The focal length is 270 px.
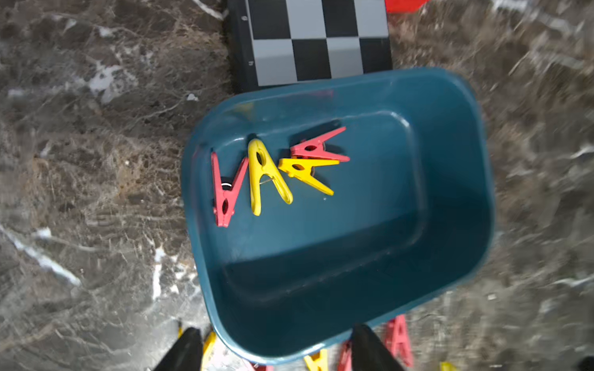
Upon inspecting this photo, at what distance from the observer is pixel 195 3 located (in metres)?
0.21

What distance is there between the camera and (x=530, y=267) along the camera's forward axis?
36.7cm

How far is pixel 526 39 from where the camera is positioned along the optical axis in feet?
1.20

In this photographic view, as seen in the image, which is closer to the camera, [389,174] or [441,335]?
[389,174]

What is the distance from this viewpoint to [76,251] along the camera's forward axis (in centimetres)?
18.1

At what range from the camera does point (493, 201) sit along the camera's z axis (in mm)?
243

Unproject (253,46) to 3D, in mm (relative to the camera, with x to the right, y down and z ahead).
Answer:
(-34, -100, 203)

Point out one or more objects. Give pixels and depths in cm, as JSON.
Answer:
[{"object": "storage box", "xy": [331, 252], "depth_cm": 25.6}]

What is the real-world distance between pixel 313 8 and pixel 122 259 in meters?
0.24

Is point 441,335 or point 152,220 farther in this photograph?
point 441,335

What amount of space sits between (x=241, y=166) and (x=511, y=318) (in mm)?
376

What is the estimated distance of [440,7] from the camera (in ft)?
1.03

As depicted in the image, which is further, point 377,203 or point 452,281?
point 377,203

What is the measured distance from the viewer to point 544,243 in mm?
377

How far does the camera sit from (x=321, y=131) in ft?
0.82

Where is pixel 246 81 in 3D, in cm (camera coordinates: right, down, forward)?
(-4.0, -7.5, 20.2)

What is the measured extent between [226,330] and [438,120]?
0.799ft

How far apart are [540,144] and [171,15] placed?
0.45 metres
